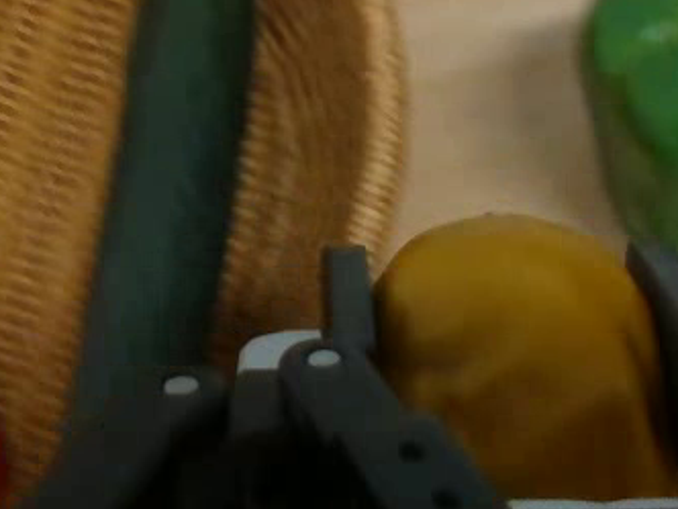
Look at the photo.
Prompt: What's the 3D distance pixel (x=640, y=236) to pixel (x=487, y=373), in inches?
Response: 6.9 inches

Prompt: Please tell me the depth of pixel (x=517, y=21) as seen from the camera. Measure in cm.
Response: 37.5 centimeters

